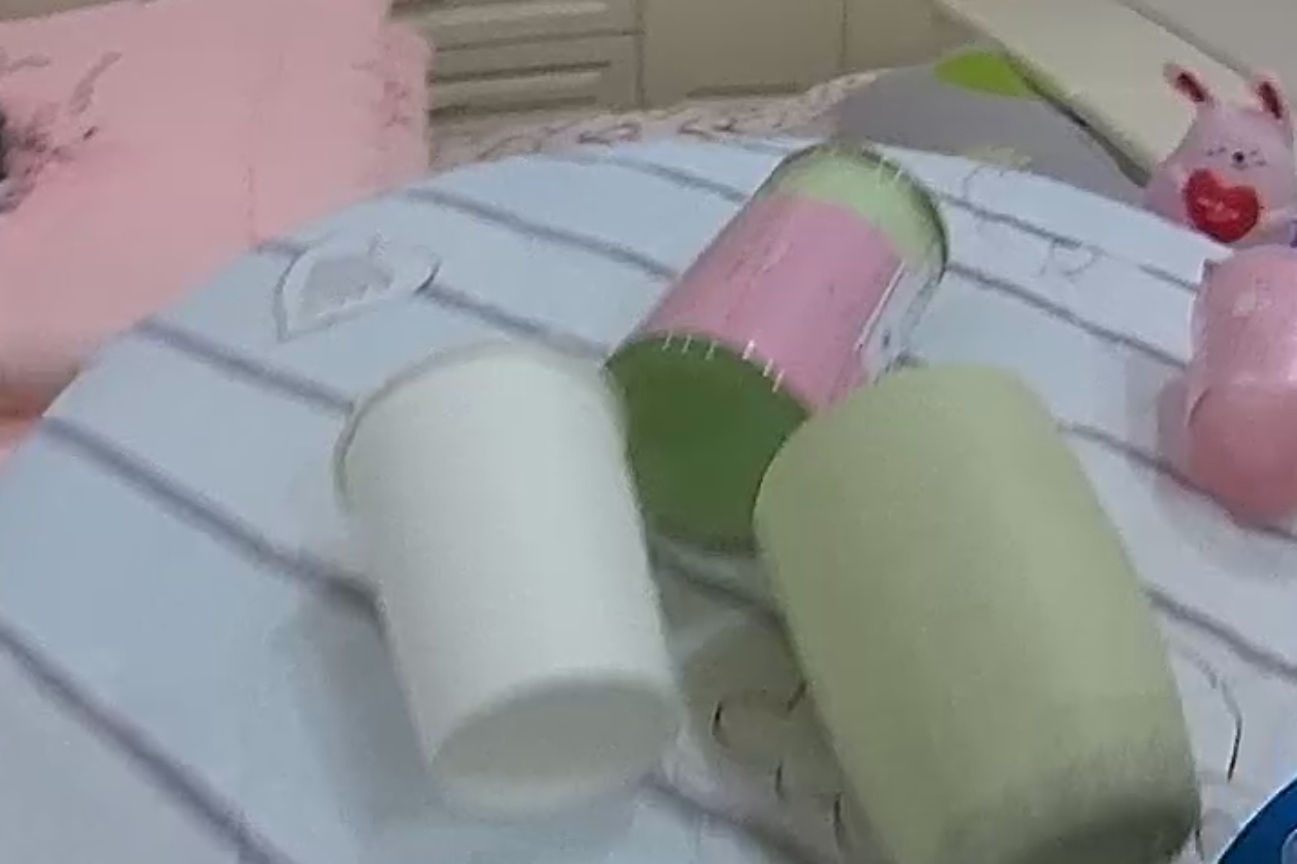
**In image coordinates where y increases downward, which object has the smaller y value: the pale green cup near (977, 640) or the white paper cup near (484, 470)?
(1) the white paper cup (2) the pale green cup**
(1)

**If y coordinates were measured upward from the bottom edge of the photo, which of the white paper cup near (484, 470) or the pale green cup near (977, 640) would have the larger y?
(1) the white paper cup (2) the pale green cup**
(1)

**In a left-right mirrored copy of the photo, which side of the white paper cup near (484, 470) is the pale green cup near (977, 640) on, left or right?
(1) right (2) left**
(2)

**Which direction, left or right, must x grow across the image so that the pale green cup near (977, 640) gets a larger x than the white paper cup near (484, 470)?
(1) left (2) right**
(2)

